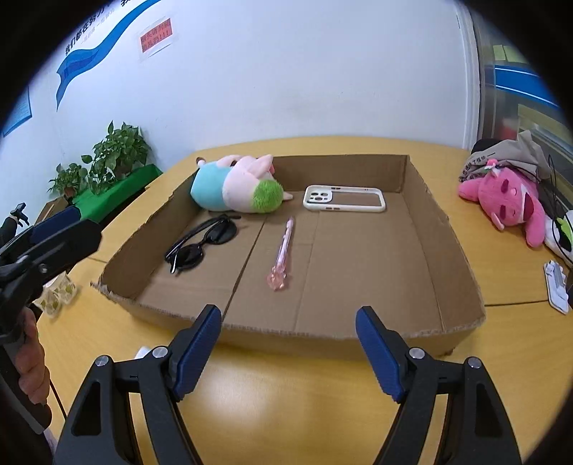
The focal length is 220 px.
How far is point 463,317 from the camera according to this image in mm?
148

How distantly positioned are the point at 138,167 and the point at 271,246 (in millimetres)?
1244

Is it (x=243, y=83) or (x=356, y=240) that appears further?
(x=243, y=83)

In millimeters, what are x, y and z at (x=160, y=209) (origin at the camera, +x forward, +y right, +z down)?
(340, -231, -65)

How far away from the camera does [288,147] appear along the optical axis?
2.457 feet

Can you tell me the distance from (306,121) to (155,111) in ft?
2.676

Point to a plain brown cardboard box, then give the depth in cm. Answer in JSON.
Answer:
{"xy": [444, 229], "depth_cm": 20.3}

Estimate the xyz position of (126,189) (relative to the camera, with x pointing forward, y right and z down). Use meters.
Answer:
(0.924, -0.889, -0.308)

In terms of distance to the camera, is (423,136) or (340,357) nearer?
(340,357)

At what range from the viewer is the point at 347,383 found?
17.2 cm

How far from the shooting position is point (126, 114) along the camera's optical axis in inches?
33.72

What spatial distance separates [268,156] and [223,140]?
0.745 meters

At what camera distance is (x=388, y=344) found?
7.6 centimetres

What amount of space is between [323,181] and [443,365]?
1.297ft

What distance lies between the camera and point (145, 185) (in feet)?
3.465

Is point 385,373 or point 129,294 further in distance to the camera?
point 129,294

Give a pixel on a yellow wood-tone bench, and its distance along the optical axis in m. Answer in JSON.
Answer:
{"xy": [322, 386], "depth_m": 0.174}

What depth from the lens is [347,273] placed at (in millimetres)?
268

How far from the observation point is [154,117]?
86.9cm
